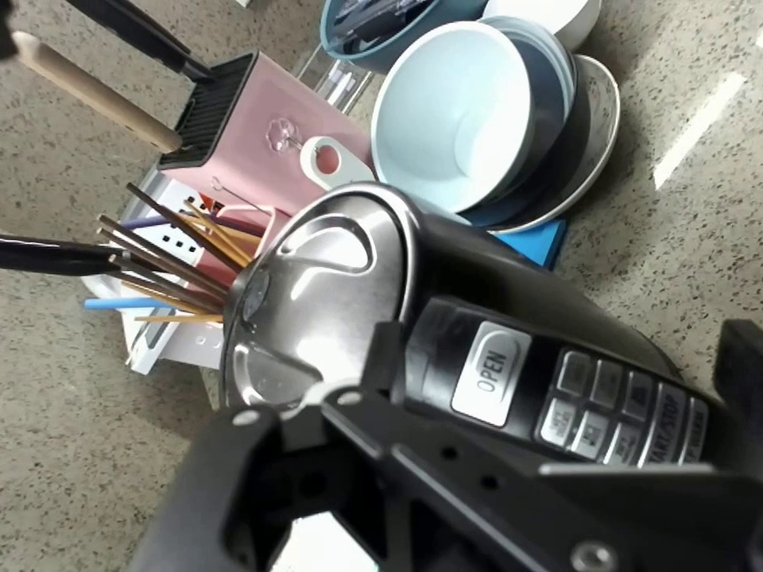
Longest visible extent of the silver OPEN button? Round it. Probably 3 centimeters.
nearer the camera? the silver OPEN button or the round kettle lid Should be the silver OPEN button.
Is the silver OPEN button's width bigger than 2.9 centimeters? No.
